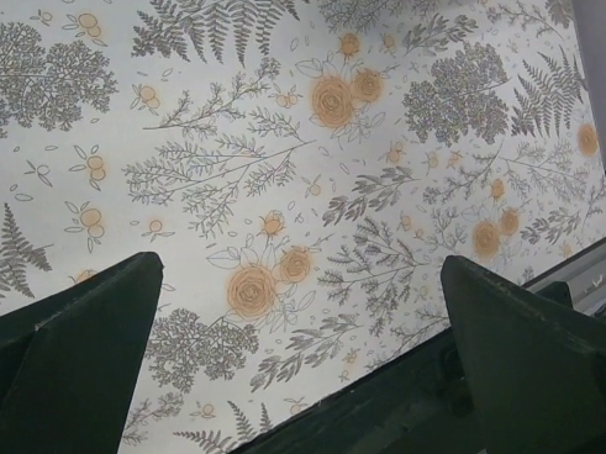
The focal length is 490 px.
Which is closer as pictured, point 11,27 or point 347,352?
point 11,27

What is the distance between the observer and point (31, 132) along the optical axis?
303 millimetres

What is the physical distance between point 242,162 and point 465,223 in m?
0.242

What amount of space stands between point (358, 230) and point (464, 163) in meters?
0.145

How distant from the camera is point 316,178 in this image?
401 mm

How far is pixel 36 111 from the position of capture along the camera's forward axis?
0.304 metres

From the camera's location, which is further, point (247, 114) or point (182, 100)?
point (247, 114)

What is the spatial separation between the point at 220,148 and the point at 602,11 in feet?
1.728

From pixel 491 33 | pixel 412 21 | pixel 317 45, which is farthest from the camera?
pixel 491 33

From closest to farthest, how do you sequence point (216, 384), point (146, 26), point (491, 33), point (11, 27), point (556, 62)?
point (11, 27)
point (146, 26)
point (216, 384)
point (491, 33)
point (556, 62)

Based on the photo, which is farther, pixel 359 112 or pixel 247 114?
pixel 359 112

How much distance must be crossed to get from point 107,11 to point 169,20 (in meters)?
0.042

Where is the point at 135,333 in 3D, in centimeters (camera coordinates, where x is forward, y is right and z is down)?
(13.0, -4.5, 2.8)

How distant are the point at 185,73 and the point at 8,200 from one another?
0.146m

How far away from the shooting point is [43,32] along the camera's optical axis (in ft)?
1.003

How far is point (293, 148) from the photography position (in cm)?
39.1

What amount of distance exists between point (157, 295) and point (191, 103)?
0.234 meters

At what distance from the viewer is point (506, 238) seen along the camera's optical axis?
1.676 feet

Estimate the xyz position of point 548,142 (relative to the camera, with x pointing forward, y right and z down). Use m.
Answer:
(0.545, 0.281, -0.097)

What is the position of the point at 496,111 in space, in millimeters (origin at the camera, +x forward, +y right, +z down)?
(504, 205, -122)

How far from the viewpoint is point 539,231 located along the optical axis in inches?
21.14

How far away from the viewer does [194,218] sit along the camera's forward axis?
0.353 meters

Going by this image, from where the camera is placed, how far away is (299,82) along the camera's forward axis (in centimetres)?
39.3
